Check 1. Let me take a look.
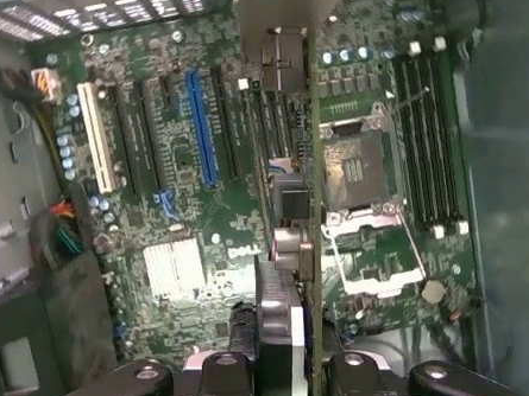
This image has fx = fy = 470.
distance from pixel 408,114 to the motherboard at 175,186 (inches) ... 7.8
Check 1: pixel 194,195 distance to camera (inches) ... 15.0
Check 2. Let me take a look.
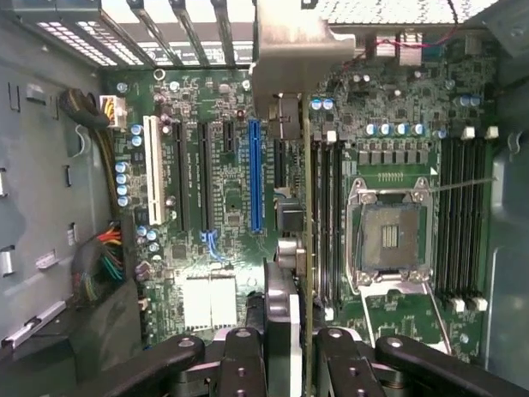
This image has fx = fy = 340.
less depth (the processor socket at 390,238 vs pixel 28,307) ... pixel 28,307
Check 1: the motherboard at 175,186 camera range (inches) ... 14.9
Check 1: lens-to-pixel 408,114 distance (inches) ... 14.8
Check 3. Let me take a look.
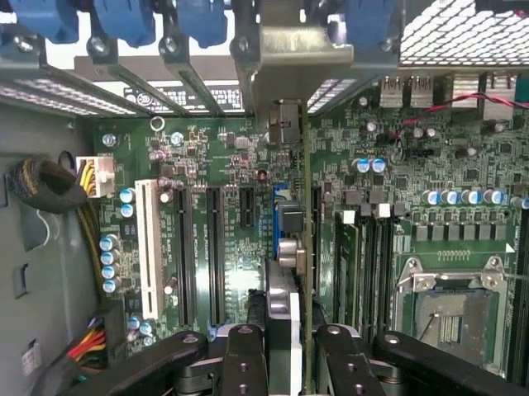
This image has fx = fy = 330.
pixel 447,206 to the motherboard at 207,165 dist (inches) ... 6.1
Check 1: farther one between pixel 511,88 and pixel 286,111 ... pixel 286,111
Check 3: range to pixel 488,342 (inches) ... 8.7
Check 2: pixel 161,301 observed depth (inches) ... 11.5
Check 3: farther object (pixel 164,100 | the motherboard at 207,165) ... motherboard at 207,165
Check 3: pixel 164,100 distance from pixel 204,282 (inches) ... 4.6
